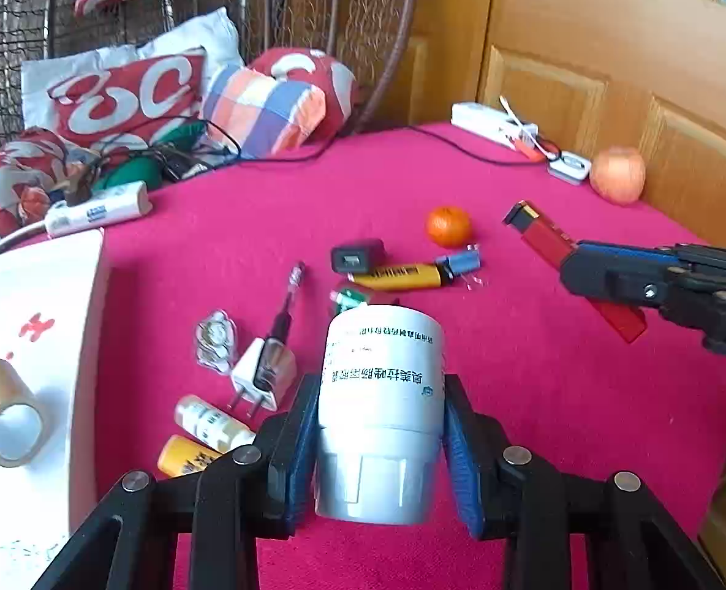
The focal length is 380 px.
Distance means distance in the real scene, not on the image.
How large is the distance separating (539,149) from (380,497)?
1.969 feet

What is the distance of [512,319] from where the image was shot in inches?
10.39

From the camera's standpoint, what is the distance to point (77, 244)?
261 mm

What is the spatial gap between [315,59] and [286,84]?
63 mm

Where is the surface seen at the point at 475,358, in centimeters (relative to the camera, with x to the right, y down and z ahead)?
(7.3, 4.1, 23.6)

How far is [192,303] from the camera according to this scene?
10.36 inches

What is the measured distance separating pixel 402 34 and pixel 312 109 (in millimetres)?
231

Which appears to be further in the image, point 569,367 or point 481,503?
point 569,367

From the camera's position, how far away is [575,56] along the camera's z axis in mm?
447

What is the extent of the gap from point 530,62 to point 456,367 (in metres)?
0.58

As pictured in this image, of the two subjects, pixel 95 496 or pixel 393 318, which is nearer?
pixel 393 318

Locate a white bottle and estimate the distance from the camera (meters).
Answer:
(381, 385), 0.092 meters

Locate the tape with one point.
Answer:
(4, 413)

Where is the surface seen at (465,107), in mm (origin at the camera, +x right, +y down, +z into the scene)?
(179, -334, 595)

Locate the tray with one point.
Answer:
[78,324]

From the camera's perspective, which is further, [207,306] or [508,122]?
[508,122]

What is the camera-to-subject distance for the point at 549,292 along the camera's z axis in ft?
0.95

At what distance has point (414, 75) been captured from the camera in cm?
70.0

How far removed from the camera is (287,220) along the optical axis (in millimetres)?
354

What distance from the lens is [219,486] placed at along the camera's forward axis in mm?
68
